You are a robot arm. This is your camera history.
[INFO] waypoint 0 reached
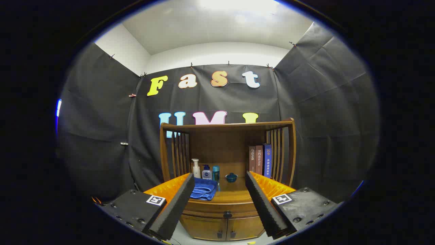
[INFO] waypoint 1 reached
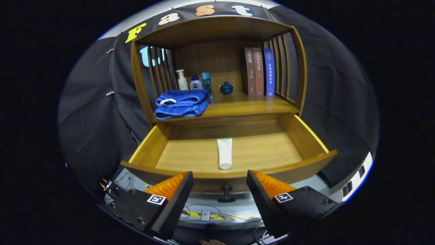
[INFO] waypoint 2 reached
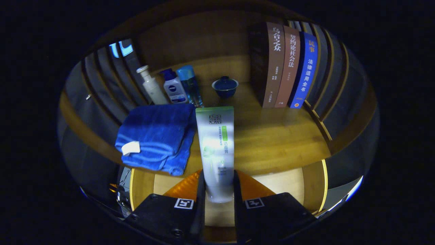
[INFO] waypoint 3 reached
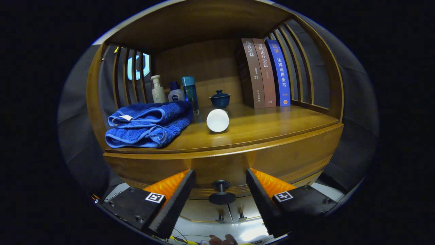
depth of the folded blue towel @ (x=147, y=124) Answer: 6.1 inches
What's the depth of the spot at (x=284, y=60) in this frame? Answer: 10.1 inches
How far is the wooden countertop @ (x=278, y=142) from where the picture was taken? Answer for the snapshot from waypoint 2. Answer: 8.3 inches
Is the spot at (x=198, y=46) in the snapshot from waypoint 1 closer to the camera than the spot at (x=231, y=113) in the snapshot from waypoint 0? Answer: Yes
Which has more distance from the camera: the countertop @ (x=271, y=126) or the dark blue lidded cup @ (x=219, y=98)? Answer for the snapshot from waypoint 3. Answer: The dark blue lidded cup
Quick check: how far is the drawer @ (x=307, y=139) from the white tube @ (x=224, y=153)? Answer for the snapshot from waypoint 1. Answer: 10.5 inches
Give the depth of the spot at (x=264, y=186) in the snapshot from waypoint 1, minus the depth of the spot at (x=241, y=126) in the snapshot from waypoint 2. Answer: -6.3 inches
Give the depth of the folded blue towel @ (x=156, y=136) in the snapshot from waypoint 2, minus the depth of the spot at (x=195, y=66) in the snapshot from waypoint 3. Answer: -8.2 inches
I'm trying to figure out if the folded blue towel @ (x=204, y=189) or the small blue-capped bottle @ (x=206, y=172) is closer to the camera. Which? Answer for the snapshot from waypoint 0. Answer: The folded blue towel
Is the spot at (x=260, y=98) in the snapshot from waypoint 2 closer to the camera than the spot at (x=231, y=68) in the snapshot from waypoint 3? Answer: Yes
